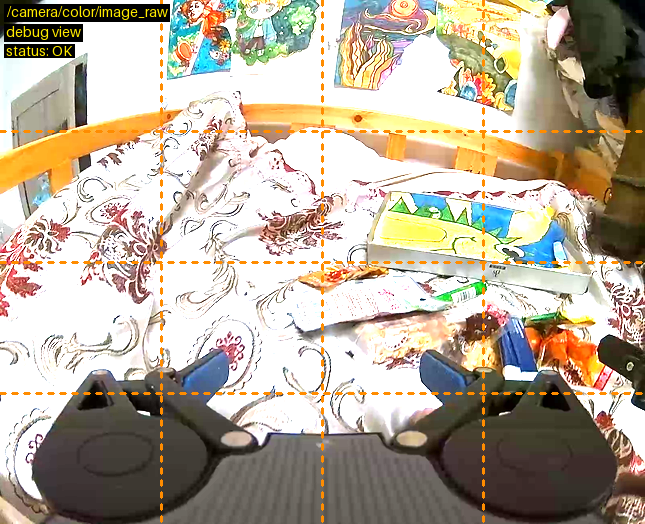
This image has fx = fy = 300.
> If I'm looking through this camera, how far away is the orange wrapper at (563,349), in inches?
approximately 9.0 in
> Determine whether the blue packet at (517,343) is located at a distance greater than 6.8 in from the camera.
yes
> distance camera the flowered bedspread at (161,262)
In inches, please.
approximately 12.3 in
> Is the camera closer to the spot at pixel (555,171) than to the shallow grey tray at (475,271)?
no
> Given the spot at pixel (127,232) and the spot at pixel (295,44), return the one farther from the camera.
the spot at pixel (295,44)
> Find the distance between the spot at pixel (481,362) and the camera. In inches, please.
approximately 9.7 in
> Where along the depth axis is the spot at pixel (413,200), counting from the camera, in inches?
approximately 23.1 in
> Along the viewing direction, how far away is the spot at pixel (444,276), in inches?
approximately 15.6 in
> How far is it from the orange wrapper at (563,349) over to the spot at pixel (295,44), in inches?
approximately 35.7 in
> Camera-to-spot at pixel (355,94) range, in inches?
approximately 27.9 in
